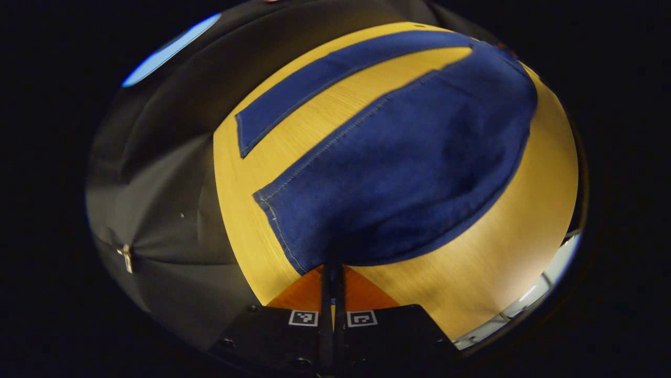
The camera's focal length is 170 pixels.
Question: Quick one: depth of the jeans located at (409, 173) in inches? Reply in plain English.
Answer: Measured from the camera, the jeans located at (409, 173) is 5.9 inches away.

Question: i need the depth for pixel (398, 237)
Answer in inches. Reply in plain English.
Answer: The estimated depth of pixel (398, 237) from the camera is 5.4 inches.

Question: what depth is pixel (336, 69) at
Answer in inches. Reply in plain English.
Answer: In camera coordinates, pixel (336, 69) has a depth of 10.2 inches.

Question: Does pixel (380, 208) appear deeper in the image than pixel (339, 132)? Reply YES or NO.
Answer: NO

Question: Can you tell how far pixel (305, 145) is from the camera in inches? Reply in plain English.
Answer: Pixel (305, 145) sits 8.7 inches from the camera.

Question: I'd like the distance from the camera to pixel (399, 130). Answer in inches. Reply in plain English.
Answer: Relative to the camera, pixel (399, 130) sits at a depth of 6.6 inches.

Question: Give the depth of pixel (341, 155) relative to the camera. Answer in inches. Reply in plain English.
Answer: Looking through the camera, pixel (341, 155) is about 7.5 inches away.

